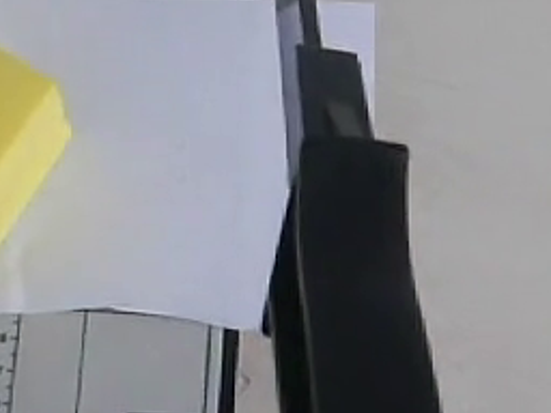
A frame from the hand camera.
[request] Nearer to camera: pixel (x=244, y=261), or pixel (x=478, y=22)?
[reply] pixel (x=244, y=261)
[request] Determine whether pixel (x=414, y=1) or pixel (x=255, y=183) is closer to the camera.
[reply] pixel (x=255, y=183)
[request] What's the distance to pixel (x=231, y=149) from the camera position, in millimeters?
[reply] 351
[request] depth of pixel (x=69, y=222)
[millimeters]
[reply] 342
